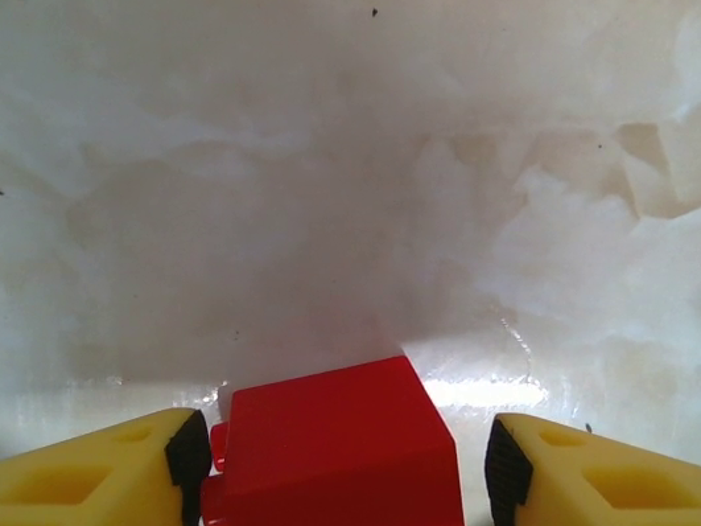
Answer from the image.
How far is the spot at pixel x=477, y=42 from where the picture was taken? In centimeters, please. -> 10 cm
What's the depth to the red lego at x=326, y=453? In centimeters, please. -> 8 cm
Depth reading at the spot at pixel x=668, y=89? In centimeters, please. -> 11 cm
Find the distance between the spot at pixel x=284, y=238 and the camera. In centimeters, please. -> 10 cm
